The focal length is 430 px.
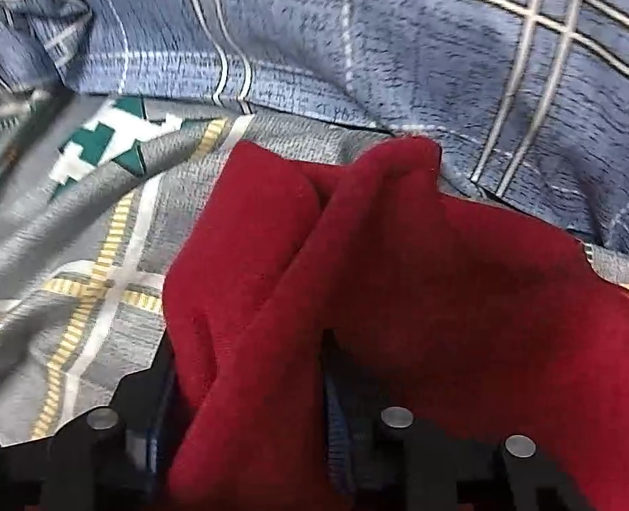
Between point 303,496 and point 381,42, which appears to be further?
point 381,42

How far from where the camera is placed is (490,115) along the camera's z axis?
169 millimetres

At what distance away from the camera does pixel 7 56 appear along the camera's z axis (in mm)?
198

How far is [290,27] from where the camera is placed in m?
0.166

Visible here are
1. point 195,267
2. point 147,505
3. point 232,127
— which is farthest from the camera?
point 232,127

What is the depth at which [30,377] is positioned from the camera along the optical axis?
0.146m

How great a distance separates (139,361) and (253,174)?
0.088 meters

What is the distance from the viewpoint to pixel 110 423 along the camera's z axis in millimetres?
70

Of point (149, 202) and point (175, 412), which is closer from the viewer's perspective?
point (175, 412)

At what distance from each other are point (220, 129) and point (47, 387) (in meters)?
0.147

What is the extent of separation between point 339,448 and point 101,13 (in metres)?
0.269

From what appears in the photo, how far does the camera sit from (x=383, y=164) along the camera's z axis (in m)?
0.146

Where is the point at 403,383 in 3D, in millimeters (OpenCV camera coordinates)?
(30, 41, 129)

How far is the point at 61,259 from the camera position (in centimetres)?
16.8

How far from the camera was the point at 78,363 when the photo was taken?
0.151 metres

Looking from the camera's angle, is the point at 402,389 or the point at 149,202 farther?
the point at 149,202

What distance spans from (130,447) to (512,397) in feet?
0.396

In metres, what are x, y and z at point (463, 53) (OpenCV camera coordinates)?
(0.065, -0.080, 0.150)

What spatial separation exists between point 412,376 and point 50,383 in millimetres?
144

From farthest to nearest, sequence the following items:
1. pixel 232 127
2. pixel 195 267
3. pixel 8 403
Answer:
pixel 232 127 > pixel 8 403 > pixel 195 267

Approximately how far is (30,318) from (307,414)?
135 millimetres

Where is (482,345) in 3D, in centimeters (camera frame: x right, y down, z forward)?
(6.0, 3.3, 13.8)

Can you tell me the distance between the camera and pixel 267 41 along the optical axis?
0.585 feet
